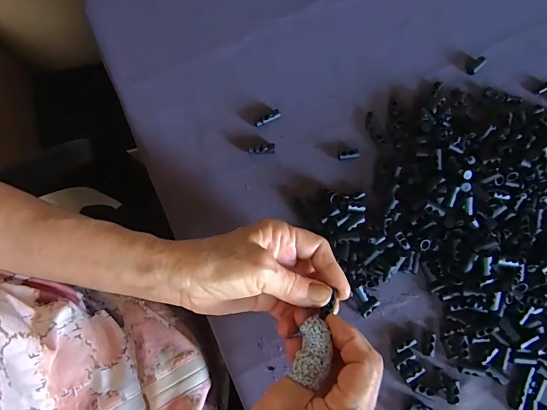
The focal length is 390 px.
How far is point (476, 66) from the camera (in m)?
0.364
